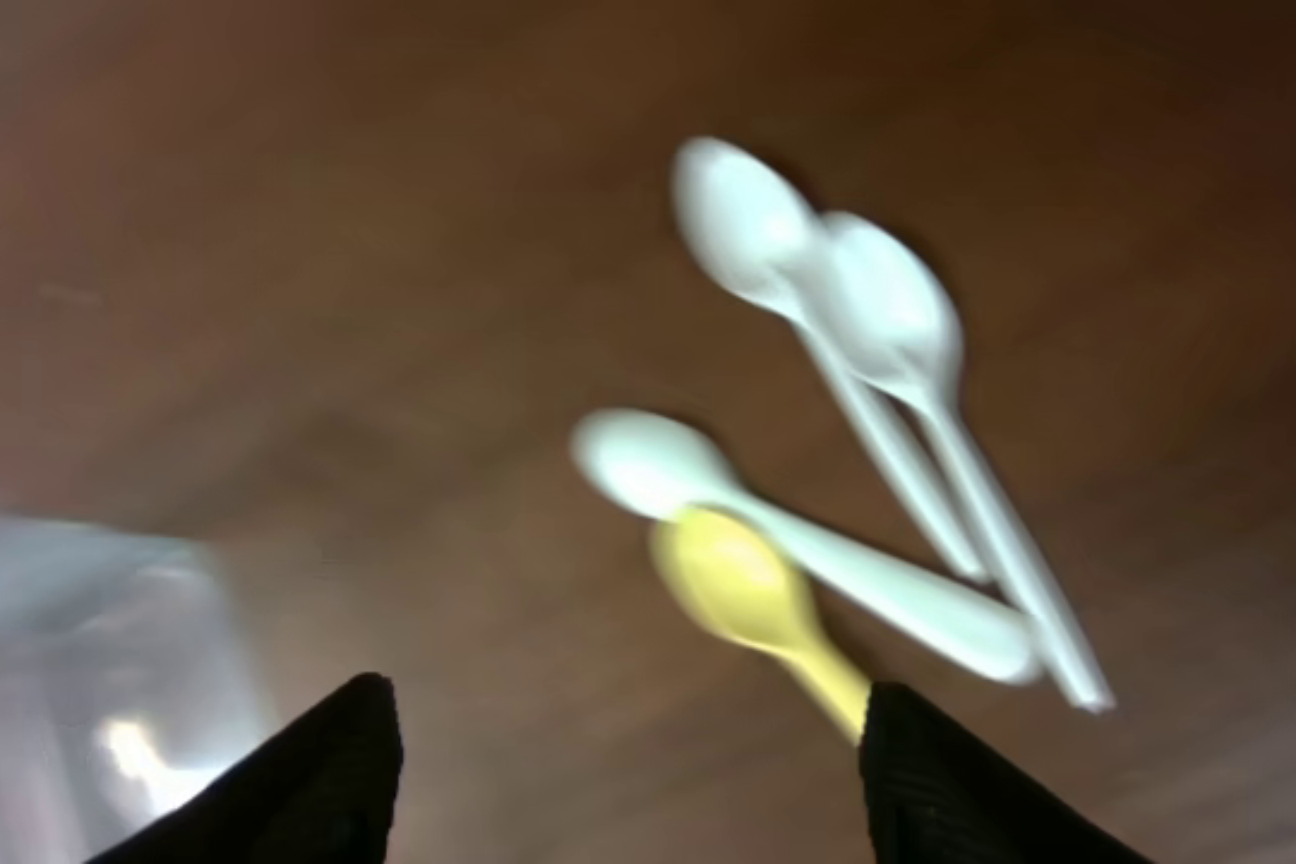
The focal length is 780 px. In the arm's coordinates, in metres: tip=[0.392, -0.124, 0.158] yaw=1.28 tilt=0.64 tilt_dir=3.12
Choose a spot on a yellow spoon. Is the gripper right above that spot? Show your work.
Yellow spoon: at (740, 589)
Going straight down, the gripper lands at: (730, 626)
Error right in the image ≈ 0.004 m
Error up in the image ≈ 0.013 m
Image right, in the arm's axes = (cos(yaw), sin(yaw)) = (cos(1.28), sin(1.28)) = (0.287, 0.958)
Image up, in the arm's axes = (-sin(yaw), cos(yaw)) = (-0.958, 0.287)
Move = error right * image right + error up * image up = 0.004 * (0.287, 0.958) + 0.013 * (-0.958, 0.287) = (-0.011, 0.008) m
Goal = tip + move = (0.392, -0.124) + (-0.011, 0.008) = (0.381, -0.116) m
Length of the move = sqrt((-0.011)^2 + 0.008^2) = 0.014 m
Lined up (within 0.02 m)? 0.014 < 0.02, so yes
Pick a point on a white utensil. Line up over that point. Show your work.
White utensil: at (649, 459)
Going straight down, the gripper lands at: (730, 626)
Error right in the image ≈ -0.027 m
Error up in the image ≈ 0.057 m
Image right, in the arm's axes = (cos(yaw), sin(yaw)) = (cos(1.28), sin(1.28)) = (0.287, 0.958)
Image up, in the arm's axes = (-sin(yaw), cos(yaw)) = (-0.958, 0.287)
Move = error right * image right + error up * image up = -0.027 * (0.287, 0.958) + 0.057 * (-0.958, 0.287) = (-0.062, -0.010) m
Goal = tip + move = (0.392, -0.124) + (-0.062, -0.010) = (0.330, -0.134) m
Length of the move = sqrt((-0.062)^2 + (-0.010)^2) = 0.063 m
Lined up already (within 0.02 m)? 0.063 >= 0.02, so no
